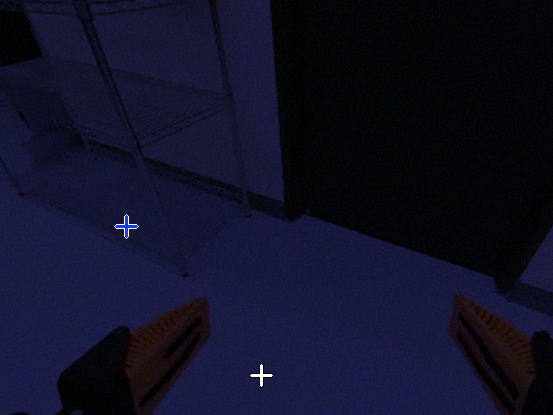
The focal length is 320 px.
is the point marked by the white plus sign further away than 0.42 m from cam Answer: Yep
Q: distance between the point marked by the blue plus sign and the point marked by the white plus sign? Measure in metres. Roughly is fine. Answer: 0.90
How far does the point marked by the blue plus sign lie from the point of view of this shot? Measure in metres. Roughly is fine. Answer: 1.47
